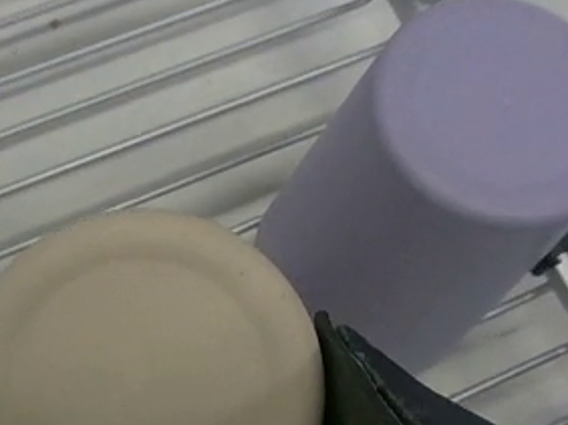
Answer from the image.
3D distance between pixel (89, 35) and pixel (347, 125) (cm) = 21
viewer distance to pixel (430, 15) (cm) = 20
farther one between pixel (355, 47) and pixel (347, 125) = pixel (355, 47)
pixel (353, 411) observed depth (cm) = 11
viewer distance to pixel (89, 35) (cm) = 37
